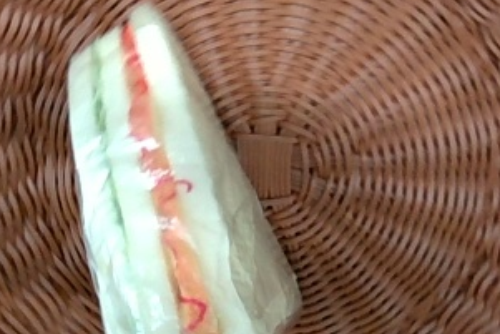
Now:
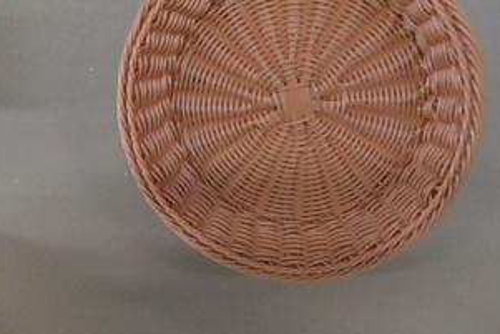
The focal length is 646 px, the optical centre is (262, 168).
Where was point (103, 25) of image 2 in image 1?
out of view
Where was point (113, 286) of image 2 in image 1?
out of view
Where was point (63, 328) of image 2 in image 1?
out of view
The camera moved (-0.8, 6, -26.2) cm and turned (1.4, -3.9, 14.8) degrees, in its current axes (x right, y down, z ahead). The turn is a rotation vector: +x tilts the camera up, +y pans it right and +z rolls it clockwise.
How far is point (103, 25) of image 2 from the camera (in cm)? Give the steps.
Same point in image 1: out of view, so can't triangulate
Depth ≈ 56.6 cm
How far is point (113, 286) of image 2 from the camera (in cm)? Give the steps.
Same point in image 1: out of view, so can't triangulate
Depth ≈ 61.9 cm
